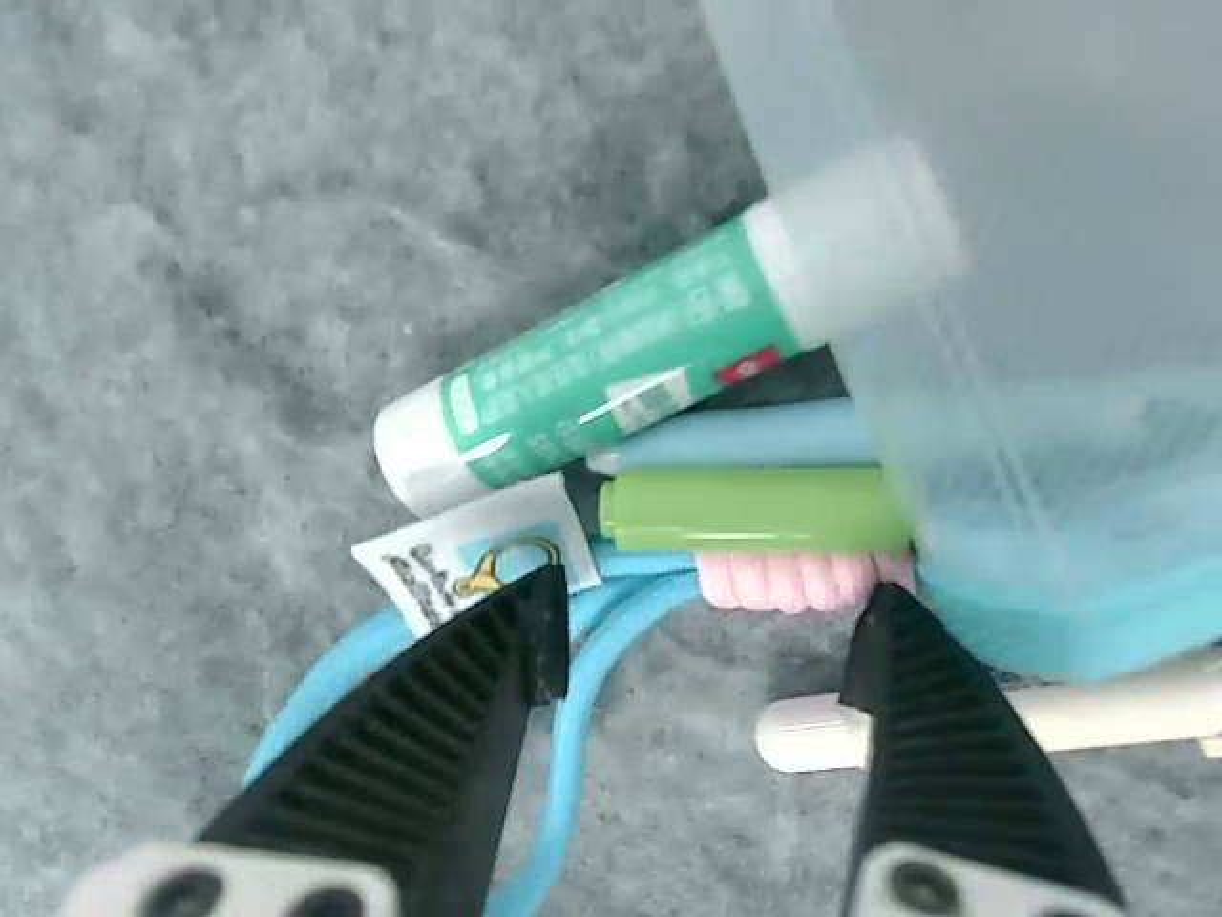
Q1. How far would I have to move to get from the pouch at x=1012, y=287 to the glue stick at x=650, y=365 in a straight line in m? Tell me briefly.
A1. About 0.050 m, straight-line.

Q2. what length is the glue stick at x=650, y=365
Answer in m. Tell me briefly.
A2. About 0.091 m, I think.

Q3. Looking at the picture, what's the actual width of the glue stick at x=650, y=365 in m? Tell me briefly.
A3. I'd say 0.019 m.

